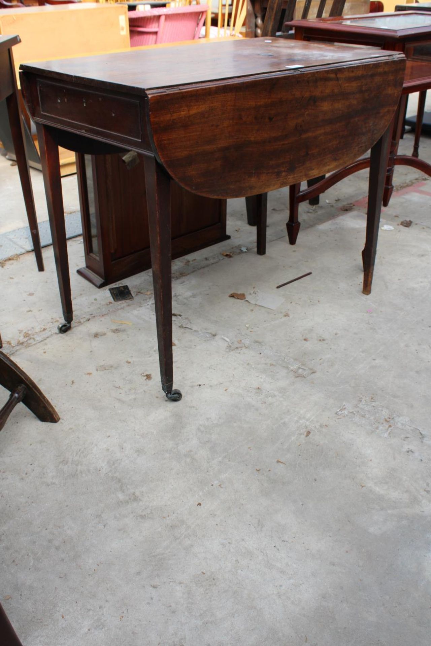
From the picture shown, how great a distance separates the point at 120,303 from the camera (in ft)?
7.31

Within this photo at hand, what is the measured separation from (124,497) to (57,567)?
224 millimetres

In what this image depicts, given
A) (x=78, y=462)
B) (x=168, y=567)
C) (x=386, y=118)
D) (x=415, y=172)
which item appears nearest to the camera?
(x=168, y=567)

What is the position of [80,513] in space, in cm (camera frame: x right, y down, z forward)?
(-31, 44, 134)

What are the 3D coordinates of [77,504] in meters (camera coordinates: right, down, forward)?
(-0.33, 0.43, 1.37)

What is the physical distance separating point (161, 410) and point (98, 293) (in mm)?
792

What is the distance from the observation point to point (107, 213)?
2209 millimetres

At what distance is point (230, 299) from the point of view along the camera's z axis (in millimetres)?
2260

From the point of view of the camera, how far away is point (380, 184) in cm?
209

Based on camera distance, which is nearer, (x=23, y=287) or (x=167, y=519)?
(x=167, y=519)

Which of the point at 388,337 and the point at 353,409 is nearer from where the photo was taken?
the point at 353,409

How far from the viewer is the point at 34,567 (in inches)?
47.9

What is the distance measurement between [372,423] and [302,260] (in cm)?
111

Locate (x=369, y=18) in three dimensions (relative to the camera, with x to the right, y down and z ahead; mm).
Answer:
(754, -1491, 2811)

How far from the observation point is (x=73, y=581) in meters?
1.19

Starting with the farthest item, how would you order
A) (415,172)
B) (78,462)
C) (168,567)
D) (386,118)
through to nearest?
(415,172) > (386,118) > (78,462) > (168,567)

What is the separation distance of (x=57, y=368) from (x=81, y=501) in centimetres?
59

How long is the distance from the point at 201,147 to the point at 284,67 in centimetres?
41

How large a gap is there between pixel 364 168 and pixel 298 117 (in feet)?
4.48

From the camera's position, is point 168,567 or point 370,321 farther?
point 370,321

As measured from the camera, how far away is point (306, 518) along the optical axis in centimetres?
133

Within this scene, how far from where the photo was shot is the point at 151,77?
55.7 inches

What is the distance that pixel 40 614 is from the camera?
1.12 m
